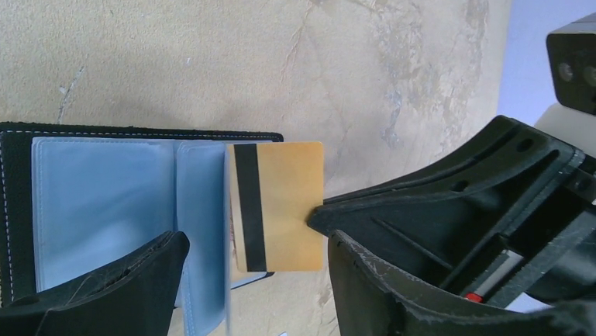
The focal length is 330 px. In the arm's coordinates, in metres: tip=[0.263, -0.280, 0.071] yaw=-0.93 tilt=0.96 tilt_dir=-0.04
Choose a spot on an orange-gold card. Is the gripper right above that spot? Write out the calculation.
Orange-gold card: pixel (275, 169)
Where the gripper would land: (197, 217)
Error right in the picture ≈ 0.033 m
Error up in the picture ≈ 0.027 m
Picture right, in the arm's axes = (cos(yaw), sin(yaw)) = (cos(-0.93), sin(-0.93)) = (0.598, -0.802)
Picture up, in the arm's axes = (-sin(yaw), cos(yaw)) = (0.802, 0.598)
Move = error right × picture right + error up × picture up = 0.033 × (0.598, -0.802) + 0.027 × (0.802, 0.598) = (0.041, -0.010) m
Goal = tip + move = (0.263, -0.280) + (0.041, -0.010) = (0.304, -0.290) m
Distance to move = √(0.041² + (-0.010)²) = 0.042 m
Lined up (within 0.02 m)? 0.042 ≥ 0.02, so no
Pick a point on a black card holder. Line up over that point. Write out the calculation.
Black card holder: pixel (10, 134)
Where the gripper would land: (197, 217)
Error right in the picture ≈ -0.078 m
Error up in the picture ≈ 0.046 m
Picture right, in the arm's axes = (cos(yaw), sin(yaw)) = (cos(-0.93), sin(-0.93)) = (0.598, -0.802)
Picture up, in the arm's axes = (-sin(yaw), cos(yaw)) = (0.802, 0.598)
Move = error right × picture right + error up × picture up = -0.078 × (0.598, -0.802) + 0.046 × (0.802, 0.598) = (-0.010, 0.090) m
Goal = tip + move = (0.263, -0.280) + (-0.010, 0.090) = (0.253, -0.190) m
Distance to move = √((-0.010)² + 0.090²) = 0.091 m
Lined up before moving (within 0.02 m)? 0.091 ≥ 0.02, so no
